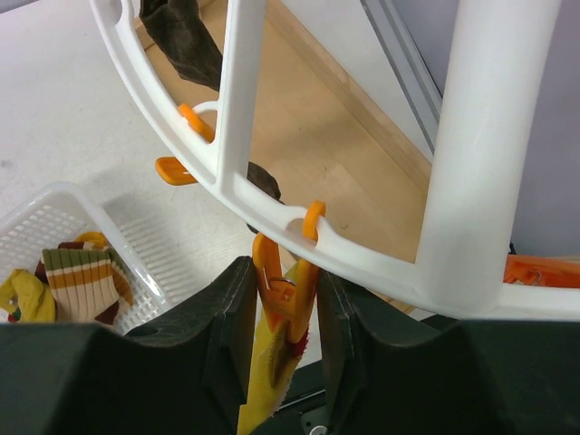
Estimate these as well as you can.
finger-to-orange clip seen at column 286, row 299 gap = 2.5 cm
